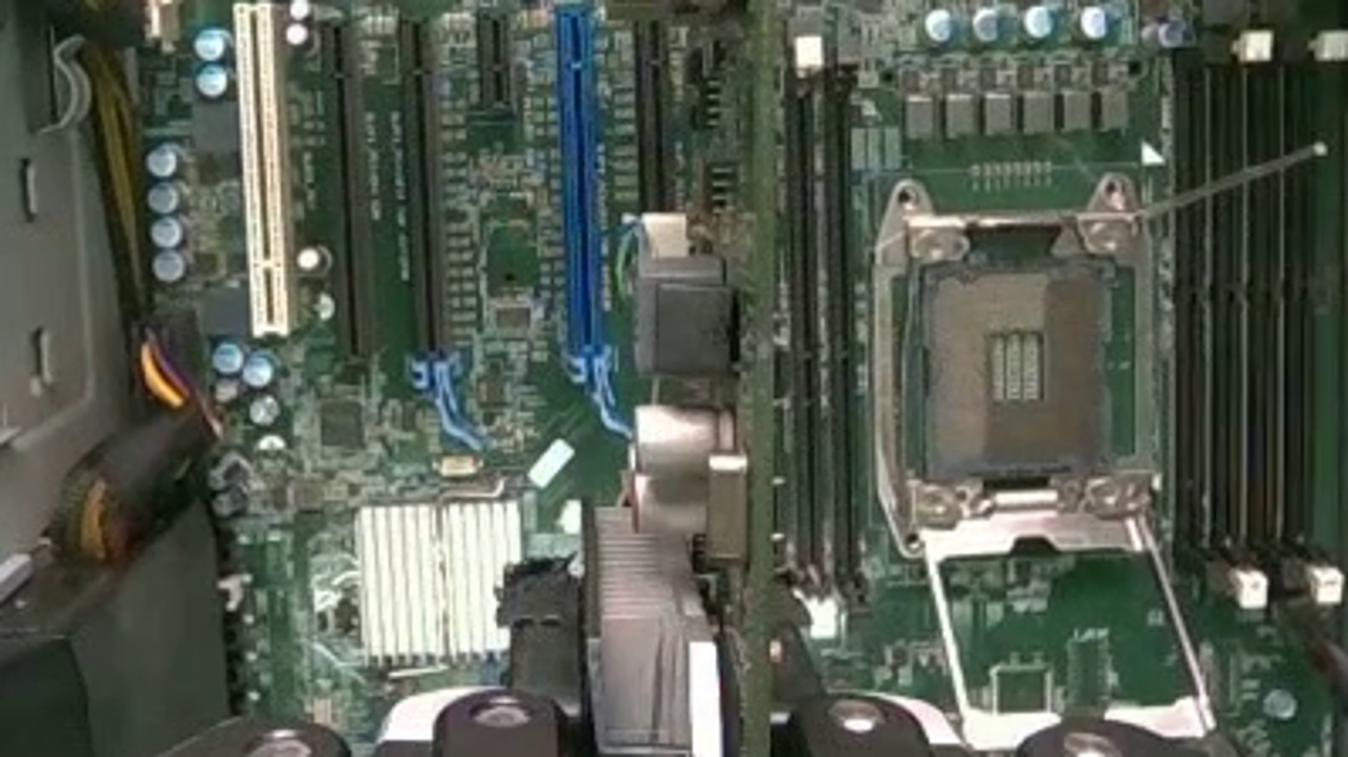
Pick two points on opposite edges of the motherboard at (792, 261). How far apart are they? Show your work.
Real size ≈ 31.8 cm
Edge pixels: (153, 261), (1336, 261)
Size in pixels = 1336 − 153 = 1183 px
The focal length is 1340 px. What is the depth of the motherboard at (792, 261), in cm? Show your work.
Distance = focal length × real size / size in pixels = 1340 × 31.8 / 1183 = 36.0 cm
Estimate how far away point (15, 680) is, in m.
0.238
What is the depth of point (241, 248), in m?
0.357
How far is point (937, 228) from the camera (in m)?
0.355
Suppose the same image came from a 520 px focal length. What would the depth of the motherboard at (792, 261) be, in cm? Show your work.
Distance = focal length × real size / size in pixels = 520 × 31.8 / 1183 = 14.0 cm
